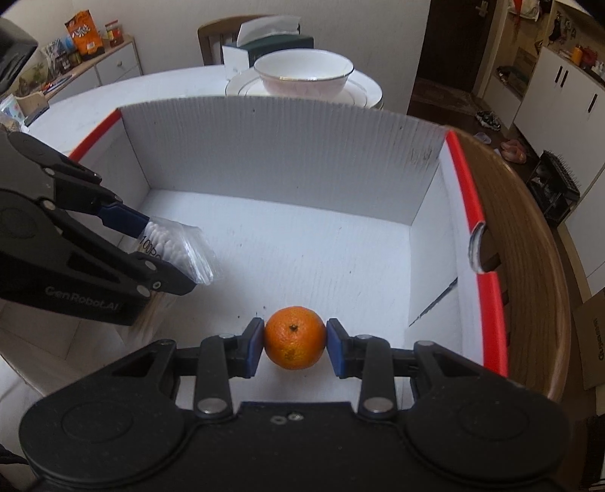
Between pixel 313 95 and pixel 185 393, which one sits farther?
pixel 313 95

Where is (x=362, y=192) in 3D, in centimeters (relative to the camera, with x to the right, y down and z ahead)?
(5.6, -5.6, 23.0)

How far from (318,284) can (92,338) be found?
0.196 meters

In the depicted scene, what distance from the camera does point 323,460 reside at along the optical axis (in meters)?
0.042

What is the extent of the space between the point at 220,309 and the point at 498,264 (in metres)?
0.327

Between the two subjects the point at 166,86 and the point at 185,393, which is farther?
the point at 166,86

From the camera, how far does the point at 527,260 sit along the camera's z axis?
0.230 m

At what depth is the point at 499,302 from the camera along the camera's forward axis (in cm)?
9.3

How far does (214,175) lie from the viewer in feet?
0.806

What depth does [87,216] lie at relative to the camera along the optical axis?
0.600ft

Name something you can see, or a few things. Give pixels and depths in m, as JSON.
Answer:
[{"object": "bowl", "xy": [304, 72], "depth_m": 0.299}, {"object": "box", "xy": [287, 151], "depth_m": 0.211}]

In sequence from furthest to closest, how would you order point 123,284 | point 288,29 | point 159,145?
point 288,29 > point 159,145 > point 123,284

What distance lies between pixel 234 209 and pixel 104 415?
0.752ft

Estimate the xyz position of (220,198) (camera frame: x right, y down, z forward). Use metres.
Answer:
(-0.074, -0.058, 0.265)

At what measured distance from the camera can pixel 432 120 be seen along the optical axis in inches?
68.94

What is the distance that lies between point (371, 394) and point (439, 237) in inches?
5.42

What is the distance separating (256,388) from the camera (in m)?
0.173

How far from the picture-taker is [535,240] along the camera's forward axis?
0.219m
